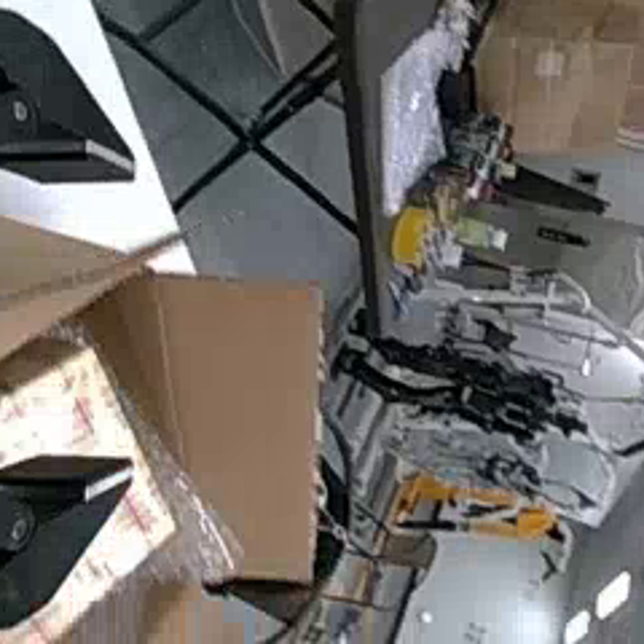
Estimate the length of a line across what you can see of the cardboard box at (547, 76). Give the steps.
Real span ≈ 31.4 cm
Endpoints: (478, 76), (629, 76)
Apparent span = 629 - 478 = 151 px
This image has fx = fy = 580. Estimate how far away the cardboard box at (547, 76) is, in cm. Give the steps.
Depth = focal length × real span / apparent span = 580 × 31.4 / 151 = 120.6 cm
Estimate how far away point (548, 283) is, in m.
3.249
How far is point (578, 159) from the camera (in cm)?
506.1
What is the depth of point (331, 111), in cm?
250.2
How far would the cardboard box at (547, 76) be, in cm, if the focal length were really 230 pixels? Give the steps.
Depth = focal length × real span / apparent span = 230 × 31.4 / 151 = 47.8 cm
